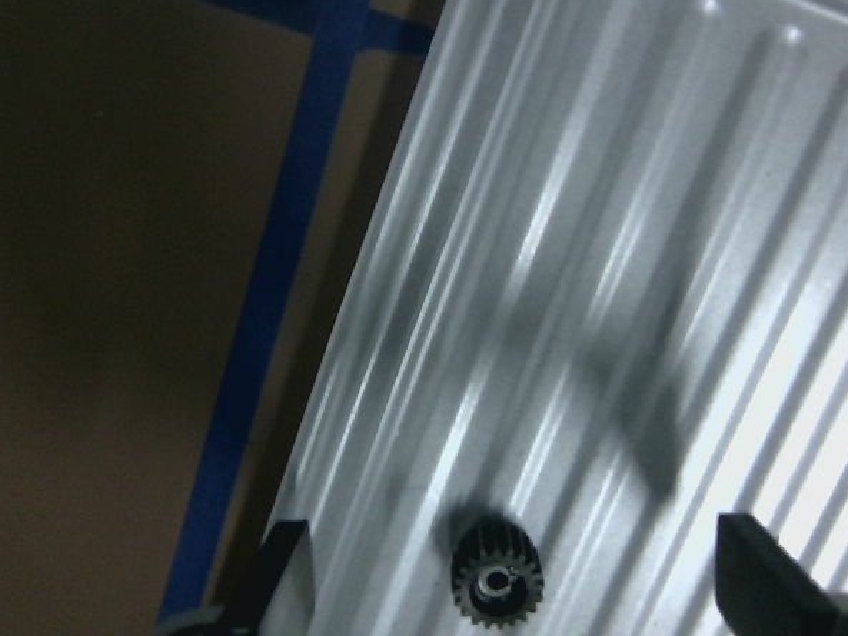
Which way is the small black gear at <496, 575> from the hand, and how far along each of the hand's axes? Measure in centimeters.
0.3 centimeters to the left, then 0.9 centimeters down, then 0.3 centimeters back
